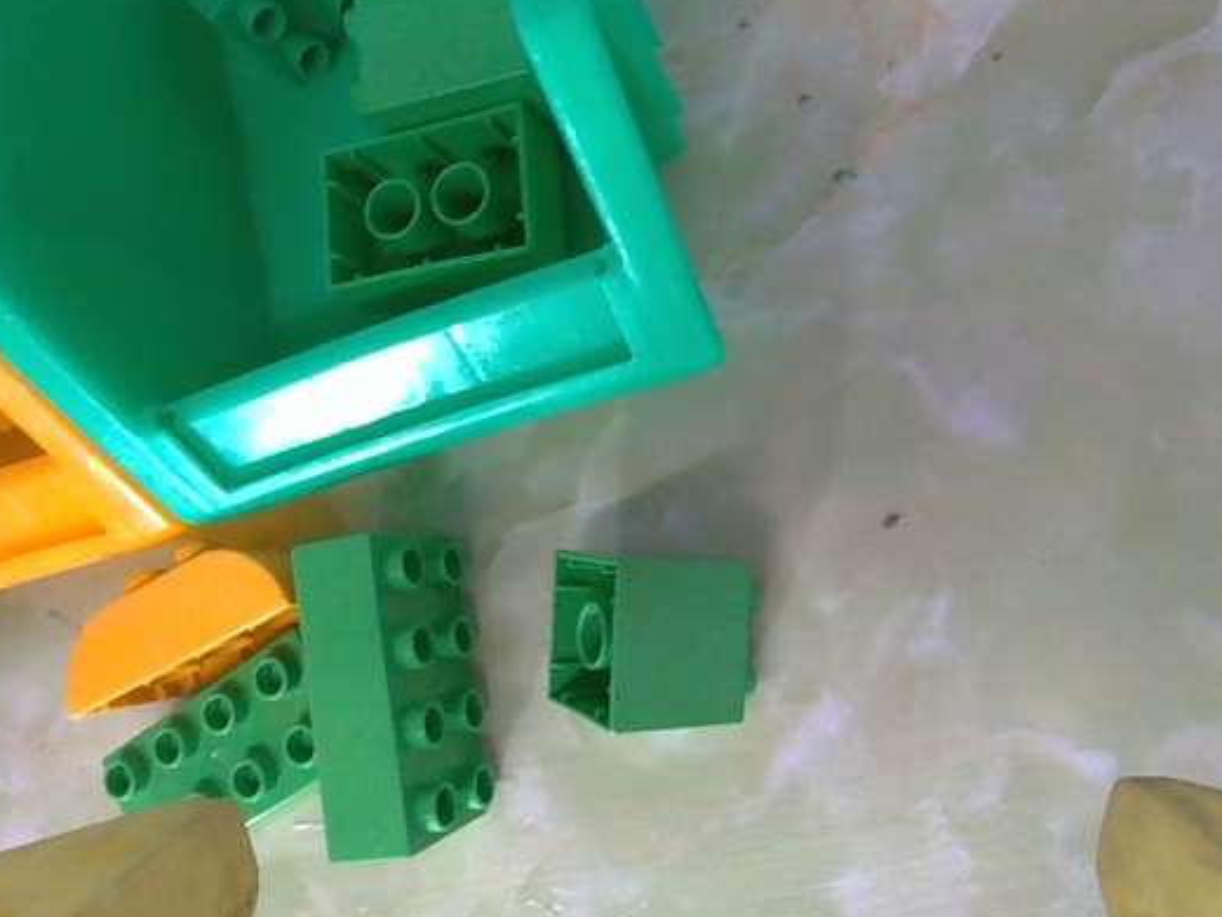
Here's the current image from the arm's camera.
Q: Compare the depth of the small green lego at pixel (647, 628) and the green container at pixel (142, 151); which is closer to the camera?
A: the small green lego
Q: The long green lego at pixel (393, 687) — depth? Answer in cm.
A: around 18.0 cm
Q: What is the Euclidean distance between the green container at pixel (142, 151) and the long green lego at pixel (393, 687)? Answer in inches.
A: around 5.0 in
